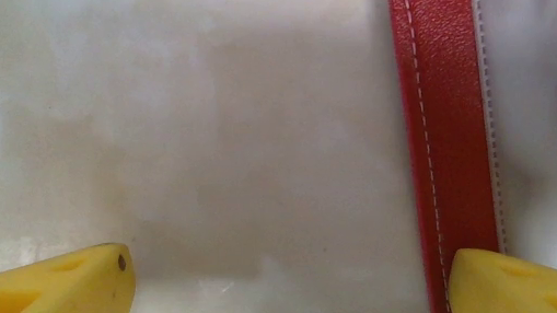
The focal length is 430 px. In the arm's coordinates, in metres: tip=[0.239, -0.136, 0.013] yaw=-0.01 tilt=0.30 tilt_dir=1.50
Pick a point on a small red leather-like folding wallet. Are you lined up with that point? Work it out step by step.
Small red leather-like folding wallet: pixel (520, 44)
Going straight down, the gripper lands at: (291, 260)
Gap right in the picture ~ 0.047 m
Gap up in the picture ~ 0.048 m
Picture right, in the arm's axes = (cos(yaw), sin(yaw)) = (cos(-0.01), sin(-0.01)) = (1.000, -0.010)
Picture up, in the arm's axes = (-sin(yaw), cos(yaw)) = (0.010, 1.000)
Move = gap right * picture right + gap up * picture up = 0.047 * (1.000, -0.010) + 0.048 * (0.010, 1.000) = (0.047, 0.048) m
Goal = tip + move = (0.239, -0.136) + (0.047, 0.048) = (0.286, -0.088) m
Length of the move = sqrt(0.047**2 + 0.048**2) = 0.067 m
Lined up (within 0.02 m)? 0.067 >= 0.02, so no
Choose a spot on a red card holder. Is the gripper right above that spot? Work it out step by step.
Red card holder: pixel (438, 35)
Going straight down, the gripper lands at: (291, 260)
Gap right in the picture ~ 0.029 m
Gap up in the picture ~ 0.050 m
Picture right, in the arm's axes = (cos(yaw), sin(yaw)) = (cos(-0.01), sin(-0.01)) = (1.000, -0.010)
Picture up, in the arm's axes = (-sin(yaw), cos(yaw)) = (0.010, 1.000)
Move = gap right * picture right + gap up * picture up = 0.029 * (1.000, -0.010) + 0.050 * (0.010, 1.000) = (0.030, 0.050) m
Goal = tip + move = (0.239, -0.136) + (0.030, 0.050) = (0.269, -0.086) m
Length of the move = sqrt(0.030**2 + 0.050**2) = 0.058 m
Lined up (within 0.02 m)? 0.058 >= 0.02, so no
